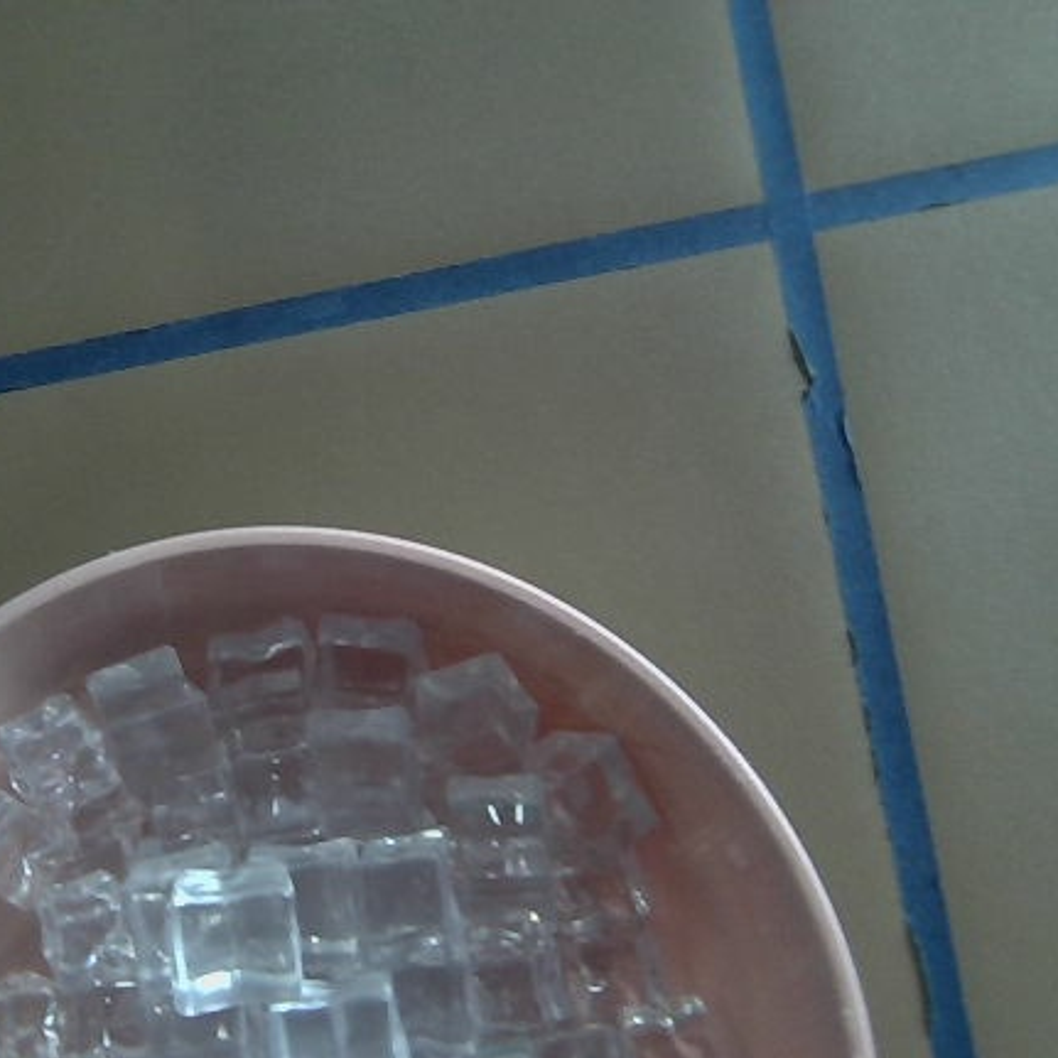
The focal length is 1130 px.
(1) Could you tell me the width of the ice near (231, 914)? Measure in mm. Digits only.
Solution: 26
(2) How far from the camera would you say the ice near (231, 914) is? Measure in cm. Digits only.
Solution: 24.1
